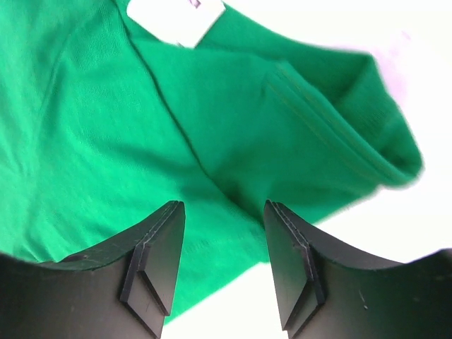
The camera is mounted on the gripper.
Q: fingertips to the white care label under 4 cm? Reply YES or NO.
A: NO
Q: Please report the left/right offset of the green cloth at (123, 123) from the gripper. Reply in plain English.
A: The lateral offset of the green cloth from the gripper fingertips is 5.2 cm to the left.
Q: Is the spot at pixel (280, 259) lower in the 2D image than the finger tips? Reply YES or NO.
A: YES.
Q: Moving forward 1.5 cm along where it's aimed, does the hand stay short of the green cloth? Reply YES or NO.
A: YES
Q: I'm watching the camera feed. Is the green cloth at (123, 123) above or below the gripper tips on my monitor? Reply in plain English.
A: The green cloth at (123, 123) appears above the gripper tips in the photo.
